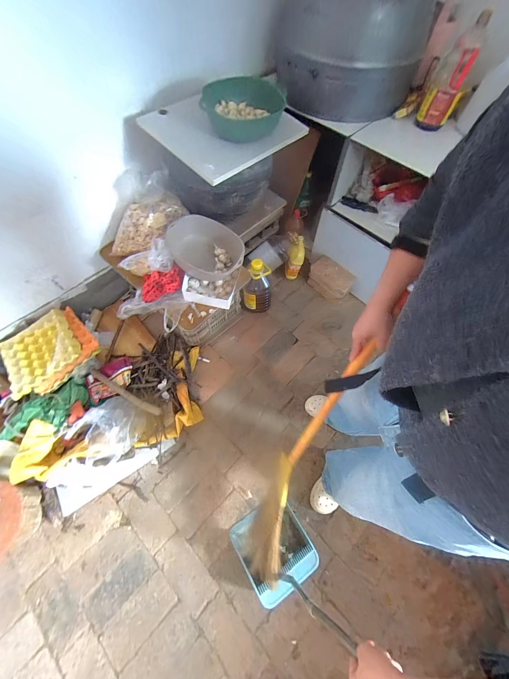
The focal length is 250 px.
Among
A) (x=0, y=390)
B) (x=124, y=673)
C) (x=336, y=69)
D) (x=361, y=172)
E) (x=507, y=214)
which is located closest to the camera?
(x=507, y=214)

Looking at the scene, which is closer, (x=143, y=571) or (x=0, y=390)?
(x=143, y=571)

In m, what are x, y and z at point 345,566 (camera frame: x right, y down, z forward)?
(0.318, 0.791, 0.884)

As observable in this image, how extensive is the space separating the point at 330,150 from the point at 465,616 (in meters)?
1.914

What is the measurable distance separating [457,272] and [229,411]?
1.036 metres

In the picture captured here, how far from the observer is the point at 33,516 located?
0.921 m

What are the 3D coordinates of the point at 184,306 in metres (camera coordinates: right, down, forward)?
(-0.281, -0.131, 1.020)

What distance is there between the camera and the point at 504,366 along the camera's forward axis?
0.173 meters

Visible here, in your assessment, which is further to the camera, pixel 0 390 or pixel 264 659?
pixel 0 390

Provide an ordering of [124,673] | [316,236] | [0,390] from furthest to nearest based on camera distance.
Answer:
[316,236] → [0,390] → [124,673]

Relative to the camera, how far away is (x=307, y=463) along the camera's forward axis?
104.6 centimetres

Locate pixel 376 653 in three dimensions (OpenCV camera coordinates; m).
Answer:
(0.161, 0.412, 0.333)

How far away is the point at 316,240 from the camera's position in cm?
142.7

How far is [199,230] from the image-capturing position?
1.021 m

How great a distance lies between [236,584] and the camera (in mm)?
867

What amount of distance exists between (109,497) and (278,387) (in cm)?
80.5

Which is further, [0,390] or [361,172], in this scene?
[361,172]

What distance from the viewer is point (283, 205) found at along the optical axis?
1269 millimetres

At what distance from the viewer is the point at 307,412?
1121 mm

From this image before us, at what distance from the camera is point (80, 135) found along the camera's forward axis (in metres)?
0.979

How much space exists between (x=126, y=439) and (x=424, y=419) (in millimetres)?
1070

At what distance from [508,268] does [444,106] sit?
123.8 cm

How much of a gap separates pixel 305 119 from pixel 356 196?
38.9 cm
